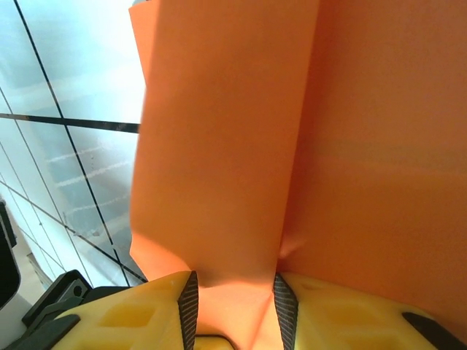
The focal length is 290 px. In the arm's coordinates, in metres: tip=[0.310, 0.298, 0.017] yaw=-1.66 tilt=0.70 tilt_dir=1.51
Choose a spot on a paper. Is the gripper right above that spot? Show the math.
Paper: pixel (233, 146)
Where the gripper would land: (249, 275)
Gap right in the image ≈ -0.008 m
Gap up in the image ≈ 0.043 m
Image right, in the arm's axes = (cos(yaw), sin(yaw)) = (cos(-1.66), sin(-1.66)) = (-0.089, -0.996)
Image up, in the arm's axes = (-sin(yaw), cos(yaw)) = (0.996, -0.089)
Move = gap right × image right + gap up × image up = -0.008 × (-0.089, -0.996) + 0.043 × (0.996, -0.089) = (0.044, 0.004) m
Target = tip + move = (0.310, 0.298) + (0.044, 0.004) = (0.354, 0.302) m
Distance to move = √(0.044² + 0.004²) = 0.044 m
Lined up (within 0.02 m)? 0.044 ≥ 0.02, so no
